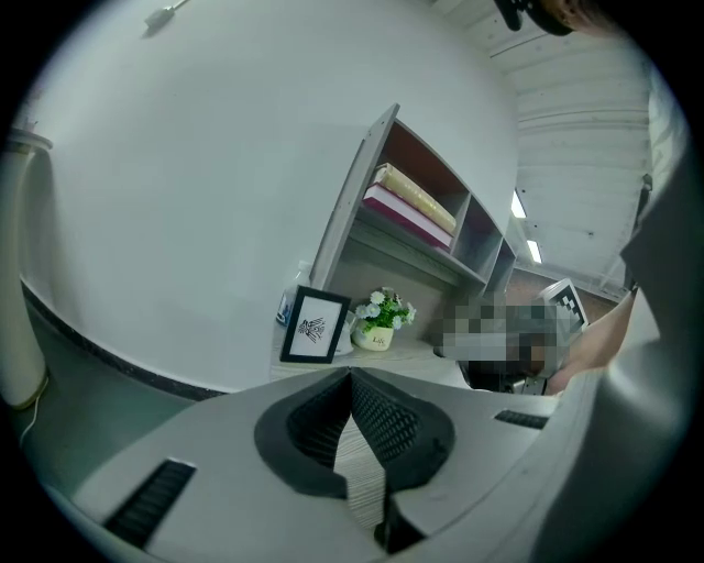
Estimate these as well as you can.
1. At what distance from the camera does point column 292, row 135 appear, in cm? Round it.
about 34 cm
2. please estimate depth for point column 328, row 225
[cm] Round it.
about 42 cm
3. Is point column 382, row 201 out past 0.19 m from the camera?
yes
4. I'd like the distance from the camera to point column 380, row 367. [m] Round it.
about 0.40 m
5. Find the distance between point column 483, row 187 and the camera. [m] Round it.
about 0.61 m
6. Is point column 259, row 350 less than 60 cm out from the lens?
yes
